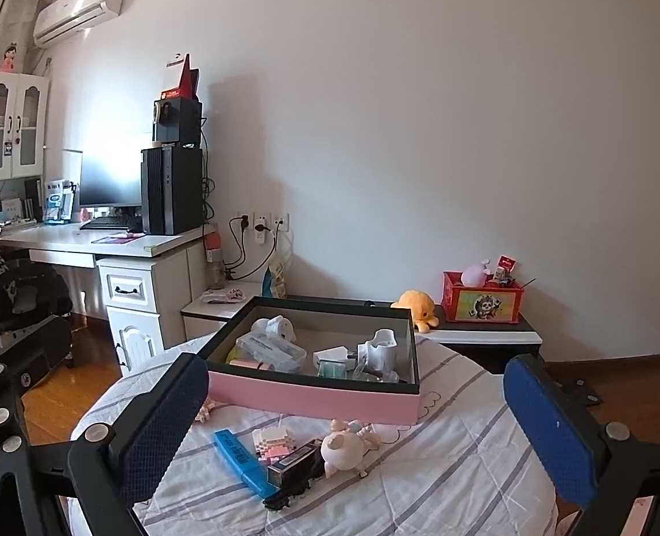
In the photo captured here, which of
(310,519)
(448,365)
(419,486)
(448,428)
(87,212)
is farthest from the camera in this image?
(87,212)

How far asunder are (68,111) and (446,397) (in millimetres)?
2565

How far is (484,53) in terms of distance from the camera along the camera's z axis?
4.353 feet

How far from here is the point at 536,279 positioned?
1538 mm

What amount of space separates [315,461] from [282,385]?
4.32 inches

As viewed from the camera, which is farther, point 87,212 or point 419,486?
point 87,212

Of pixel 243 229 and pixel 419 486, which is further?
pixel 243 229

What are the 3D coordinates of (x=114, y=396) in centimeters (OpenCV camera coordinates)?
(-29.5, 17.6, 39.4)

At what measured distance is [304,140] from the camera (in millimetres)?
1545

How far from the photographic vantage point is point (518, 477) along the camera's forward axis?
0.279 meters

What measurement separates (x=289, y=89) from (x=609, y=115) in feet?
5.421

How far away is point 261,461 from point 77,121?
2.352 meters

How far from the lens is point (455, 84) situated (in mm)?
1388

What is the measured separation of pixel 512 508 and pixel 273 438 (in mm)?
250

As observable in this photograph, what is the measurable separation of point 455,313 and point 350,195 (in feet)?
2.287

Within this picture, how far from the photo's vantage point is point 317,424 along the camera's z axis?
391 mm

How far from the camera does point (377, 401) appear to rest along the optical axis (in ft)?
1.267

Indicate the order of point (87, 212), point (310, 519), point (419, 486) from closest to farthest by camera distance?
point (310, 519), point (419, 486), point (87, 212)

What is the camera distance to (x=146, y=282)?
1.209 m

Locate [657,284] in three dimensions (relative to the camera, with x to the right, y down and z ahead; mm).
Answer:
(1923, 122, 1419)

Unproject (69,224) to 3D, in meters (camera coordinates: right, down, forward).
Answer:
(-1.589, -0.249, 1.716)

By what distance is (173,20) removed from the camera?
58.11 inches

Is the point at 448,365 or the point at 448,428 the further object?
the point at 448,365
